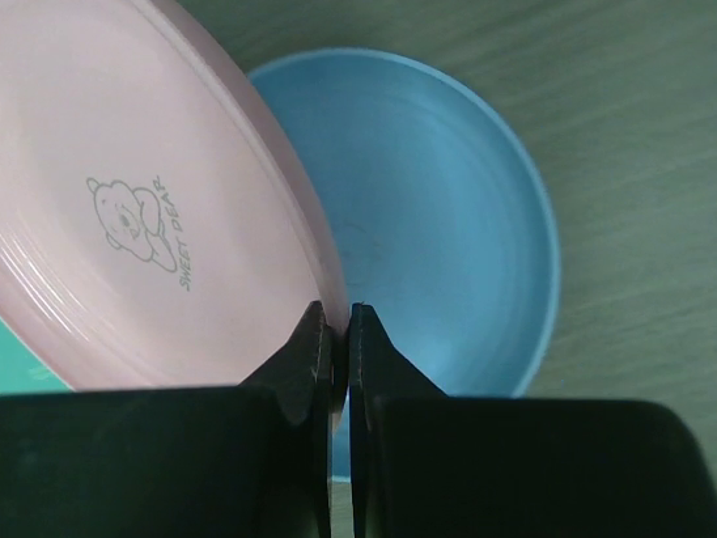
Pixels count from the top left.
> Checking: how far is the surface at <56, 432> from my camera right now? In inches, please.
Around 1.3 inches
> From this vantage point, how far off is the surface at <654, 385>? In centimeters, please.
Around 24.1 centimeters
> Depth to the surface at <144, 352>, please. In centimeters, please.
Around 20.2 centimeters
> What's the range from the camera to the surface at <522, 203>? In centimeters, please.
Around 21.8 centimeters
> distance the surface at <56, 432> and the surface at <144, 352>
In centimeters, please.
Around 18.3 centimeters
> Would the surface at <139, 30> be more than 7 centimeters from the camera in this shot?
Yep
